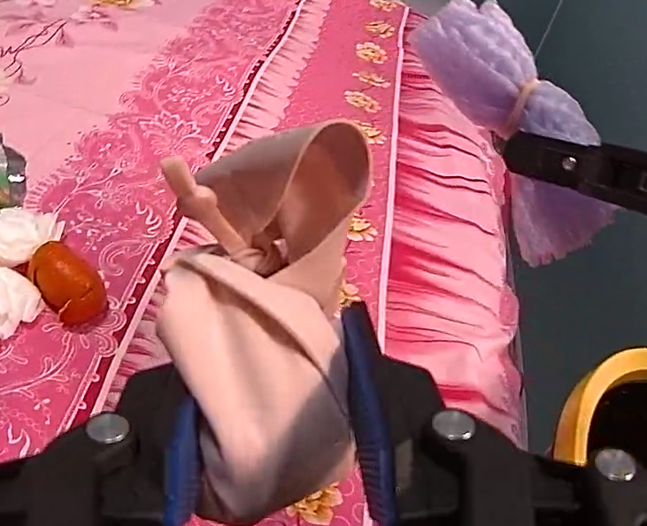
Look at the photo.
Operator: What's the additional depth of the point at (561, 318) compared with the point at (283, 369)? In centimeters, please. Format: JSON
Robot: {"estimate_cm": 94.1}
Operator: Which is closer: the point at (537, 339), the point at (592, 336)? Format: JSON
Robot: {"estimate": "point at (592, 336)"}
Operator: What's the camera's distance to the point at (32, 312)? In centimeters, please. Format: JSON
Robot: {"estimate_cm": 33.2}
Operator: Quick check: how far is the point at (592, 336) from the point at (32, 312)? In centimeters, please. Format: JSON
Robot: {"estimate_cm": 91.0}
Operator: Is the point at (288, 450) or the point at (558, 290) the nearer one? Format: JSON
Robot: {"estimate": "point at (288, 450)"}
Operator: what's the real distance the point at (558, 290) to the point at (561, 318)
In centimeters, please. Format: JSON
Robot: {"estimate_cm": 8.4}
